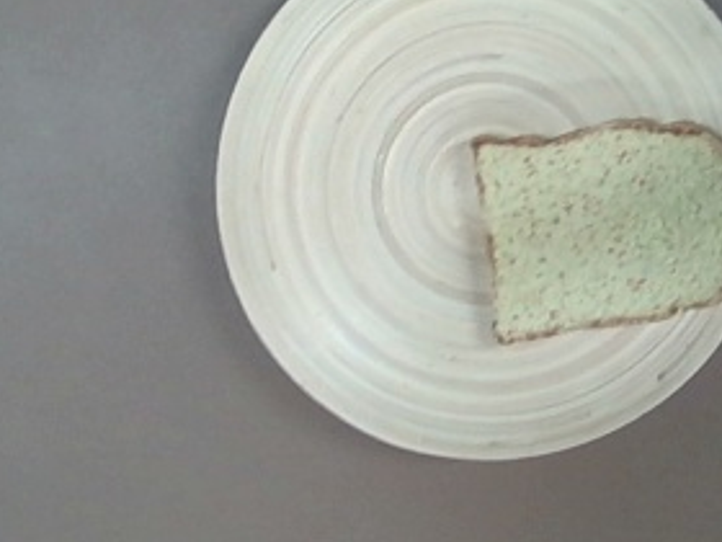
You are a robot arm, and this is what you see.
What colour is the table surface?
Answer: grey
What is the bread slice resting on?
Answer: plate
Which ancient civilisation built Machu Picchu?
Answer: the Inca
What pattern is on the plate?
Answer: concentric rings
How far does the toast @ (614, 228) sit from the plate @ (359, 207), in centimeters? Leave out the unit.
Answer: 14.5
